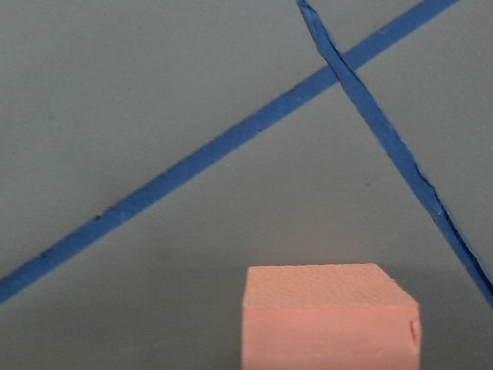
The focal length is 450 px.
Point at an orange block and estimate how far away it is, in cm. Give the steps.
Position in the image: (334, 316)
Edge pixels: (244, 317), (418, 317)
Size in the image = 418 - 244 = 174 px
Actual size ~ 5.4 cm
Distance from the camera = focal length * actual size / size in the image = 450 * 5.4 / 174 = 14.0 cm
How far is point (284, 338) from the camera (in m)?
0.14
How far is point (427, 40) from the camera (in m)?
0.19
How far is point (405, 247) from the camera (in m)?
0.19
